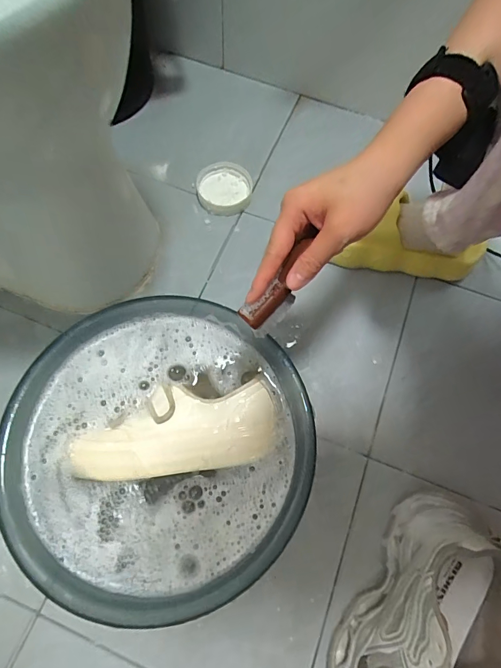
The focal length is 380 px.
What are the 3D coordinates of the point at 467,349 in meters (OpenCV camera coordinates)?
(0.314, 0.022, 0.554)

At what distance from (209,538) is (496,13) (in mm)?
502

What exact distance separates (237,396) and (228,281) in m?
0.230

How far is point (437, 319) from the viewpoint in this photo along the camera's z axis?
574mm

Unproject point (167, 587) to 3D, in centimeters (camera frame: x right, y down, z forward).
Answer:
(-7.7, 23.5, 35.5)

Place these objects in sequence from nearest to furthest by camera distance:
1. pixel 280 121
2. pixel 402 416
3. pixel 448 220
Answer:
pixel 448 220, pixel 402 416, pixel 280 121

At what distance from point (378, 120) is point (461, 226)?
1.628ft

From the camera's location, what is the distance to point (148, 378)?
1.419 feet

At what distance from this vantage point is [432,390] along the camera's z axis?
53.8cm

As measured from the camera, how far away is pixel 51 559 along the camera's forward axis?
35.9cm

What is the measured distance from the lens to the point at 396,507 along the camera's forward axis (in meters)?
0.467

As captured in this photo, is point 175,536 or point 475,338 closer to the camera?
point 175,536

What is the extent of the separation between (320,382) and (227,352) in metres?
0.161

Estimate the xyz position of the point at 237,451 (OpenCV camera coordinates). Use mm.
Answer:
(-14, 123, 402)

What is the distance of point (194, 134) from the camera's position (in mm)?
707

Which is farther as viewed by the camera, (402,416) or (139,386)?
(402,416)

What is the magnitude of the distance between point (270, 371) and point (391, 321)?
241 millimetres

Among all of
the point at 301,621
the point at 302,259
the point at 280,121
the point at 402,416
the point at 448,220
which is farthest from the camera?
the point at 280,121

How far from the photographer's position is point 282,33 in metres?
0.748

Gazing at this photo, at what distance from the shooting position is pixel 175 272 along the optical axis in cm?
60.3

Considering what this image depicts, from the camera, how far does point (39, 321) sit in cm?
55.7

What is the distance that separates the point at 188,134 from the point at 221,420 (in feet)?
1.808

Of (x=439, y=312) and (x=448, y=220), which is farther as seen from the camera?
(x=439, y=312)
